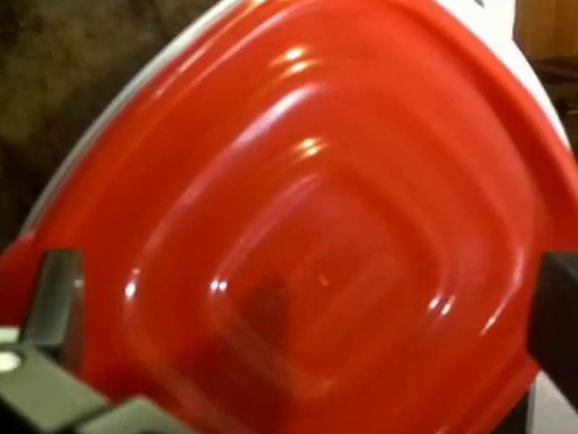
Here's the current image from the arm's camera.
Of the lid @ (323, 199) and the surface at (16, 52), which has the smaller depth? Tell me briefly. Going with the lid @ (323, 199).
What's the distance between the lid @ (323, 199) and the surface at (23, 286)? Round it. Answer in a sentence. They're about 9 centimeters apart.
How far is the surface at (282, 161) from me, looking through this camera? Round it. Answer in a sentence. I'd estimate 23 centimeters.
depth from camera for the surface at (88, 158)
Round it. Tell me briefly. 20 centimeters.
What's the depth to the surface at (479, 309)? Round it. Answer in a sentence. It's about 27 centimeters away.
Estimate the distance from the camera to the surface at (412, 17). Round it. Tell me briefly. Depth: 23 centimeters.
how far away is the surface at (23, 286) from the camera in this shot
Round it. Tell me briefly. Maybe 20 centimeters.
